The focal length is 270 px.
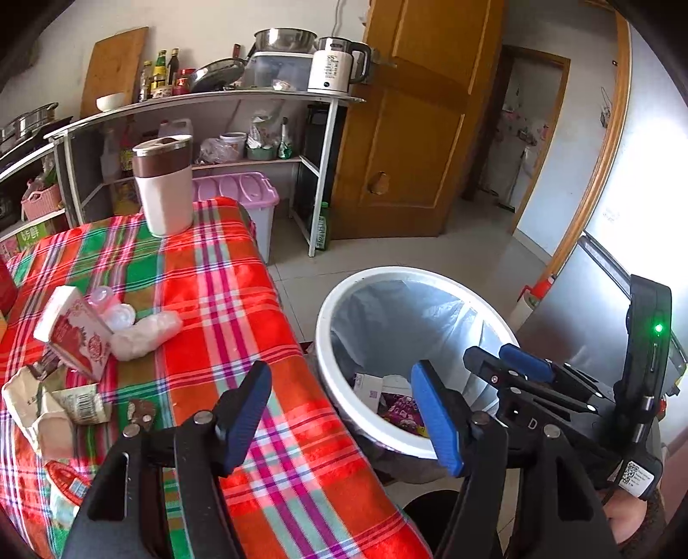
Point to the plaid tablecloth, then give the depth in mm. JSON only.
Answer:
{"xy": [223, 301], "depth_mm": 248}

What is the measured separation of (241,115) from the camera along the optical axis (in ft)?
3.27

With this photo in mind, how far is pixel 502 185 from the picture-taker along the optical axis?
2748mm

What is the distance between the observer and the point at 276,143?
40.75 inches

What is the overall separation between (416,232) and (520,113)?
266.6 cm

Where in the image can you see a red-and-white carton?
[73,333]

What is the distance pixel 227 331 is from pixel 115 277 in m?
0.18

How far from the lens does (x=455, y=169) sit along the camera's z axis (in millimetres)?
1297

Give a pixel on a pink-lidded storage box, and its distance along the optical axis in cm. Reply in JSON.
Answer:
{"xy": [241, 193], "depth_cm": 89.7}

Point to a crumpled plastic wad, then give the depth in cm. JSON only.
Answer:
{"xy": [146, 333], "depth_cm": 17.6}

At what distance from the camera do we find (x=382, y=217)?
4.468 ft

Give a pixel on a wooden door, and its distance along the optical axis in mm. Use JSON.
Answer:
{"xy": [400, 129], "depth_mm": 1039}

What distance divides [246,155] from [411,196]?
0.88 meters

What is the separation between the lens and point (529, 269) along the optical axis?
1.67m

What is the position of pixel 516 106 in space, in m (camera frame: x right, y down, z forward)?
(2.160, -2.310, 2.060)

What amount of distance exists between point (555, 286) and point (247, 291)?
0.73 meters

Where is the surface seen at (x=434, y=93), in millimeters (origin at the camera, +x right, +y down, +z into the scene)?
(453, -966, 932)

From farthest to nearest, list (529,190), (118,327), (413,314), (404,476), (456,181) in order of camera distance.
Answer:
(529,190) → (456,181) → (413,314) → (404,476) → (118,327)

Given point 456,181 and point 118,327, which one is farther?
point 456,181

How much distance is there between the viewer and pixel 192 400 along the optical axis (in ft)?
0.56

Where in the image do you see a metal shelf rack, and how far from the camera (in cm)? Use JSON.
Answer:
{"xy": [241, 93], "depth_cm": 62.2}

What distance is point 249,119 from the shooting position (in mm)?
1028

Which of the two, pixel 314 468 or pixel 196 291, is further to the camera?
pixel 196 291
